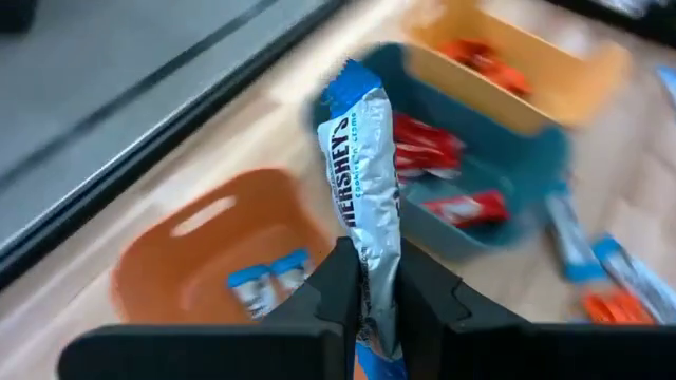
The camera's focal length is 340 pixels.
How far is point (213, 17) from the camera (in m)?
1.85
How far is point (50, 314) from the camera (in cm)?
28.1
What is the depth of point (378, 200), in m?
0.09
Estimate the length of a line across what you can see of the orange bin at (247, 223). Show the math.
Actual size ≈ 14.2 cm
Edge pixels: (125, 320), (305, 211)
Size in pixels = √((305 − 125)² + (320 − 211)²) = 210 px
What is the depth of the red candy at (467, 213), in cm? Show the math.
Actual size ≈ 2.7 cm
Edge pixels: (464, 196), (469, 225)
Size in pixels = √((469 − 464)² + (225 − 196)²) = 29 px
Distance = focal length × actual size / size in pixels = 340 × 2.7 / 29 = 31.7 cm
